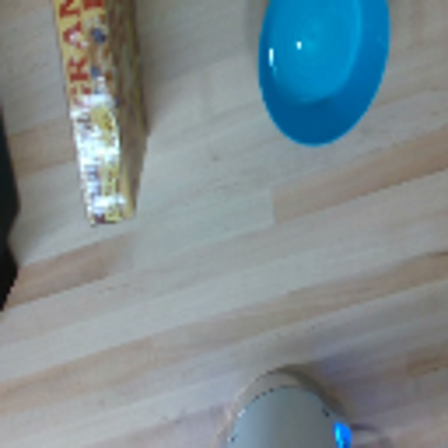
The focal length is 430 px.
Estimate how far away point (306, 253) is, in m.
0.51
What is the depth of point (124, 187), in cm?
33.2
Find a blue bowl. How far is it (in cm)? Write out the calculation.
Position in the image: (323, 64)
Opposite edges: (260, 73), (383, 73)
Size in pixels = 383 - 260 = 123 px
Real size: about 11.4 cm
Distance from the camera = focal length * real size / size in pixels = 430 * 11.4 / 123 = 39.9 cm
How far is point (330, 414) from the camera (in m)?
0.53
